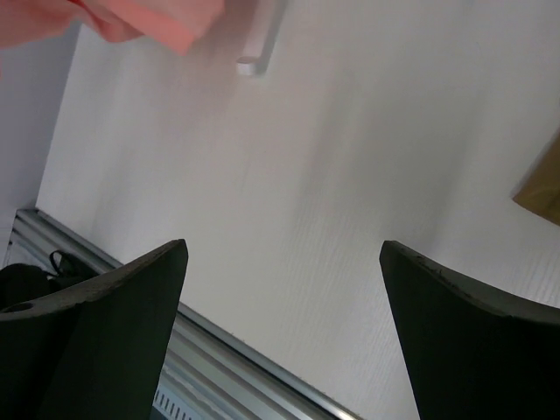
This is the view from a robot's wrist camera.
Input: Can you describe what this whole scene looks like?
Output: Two black gripper fingers reach over a plain, pale tabletop. A pinkish cloth-like item and a slim white bar are near the top, and part of a brown object shows at the right edge. Beyond the table's edge at the lower left are metallic rails and something black.
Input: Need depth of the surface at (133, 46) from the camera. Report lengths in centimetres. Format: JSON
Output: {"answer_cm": 59.4}
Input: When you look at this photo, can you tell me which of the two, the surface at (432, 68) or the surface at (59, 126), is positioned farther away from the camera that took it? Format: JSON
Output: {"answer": "surface at (59, 126)"}
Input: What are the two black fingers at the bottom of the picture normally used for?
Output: They are used for grasping and holding objects.
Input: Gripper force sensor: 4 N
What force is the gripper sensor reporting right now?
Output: 4 N
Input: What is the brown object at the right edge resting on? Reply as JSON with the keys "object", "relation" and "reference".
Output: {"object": "brown object", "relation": "on", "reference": "table"}
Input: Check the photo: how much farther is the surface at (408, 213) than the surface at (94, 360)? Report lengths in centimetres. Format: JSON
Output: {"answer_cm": 27.8}
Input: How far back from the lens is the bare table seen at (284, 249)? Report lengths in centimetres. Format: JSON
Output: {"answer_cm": 41.8}
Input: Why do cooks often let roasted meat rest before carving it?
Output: Resting helps the meat keep more of its juices when it is cut.
